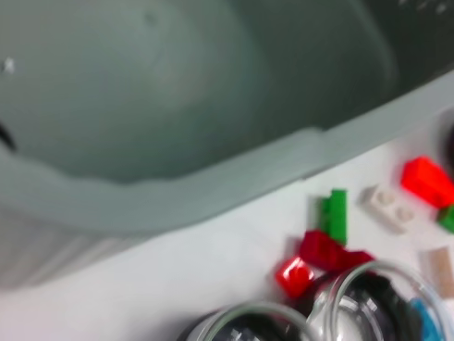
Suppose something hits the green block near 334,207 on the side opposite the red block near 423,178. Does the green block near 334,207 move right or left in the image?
right
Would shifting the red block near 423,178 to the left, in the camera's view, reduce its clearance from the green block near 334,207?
yes
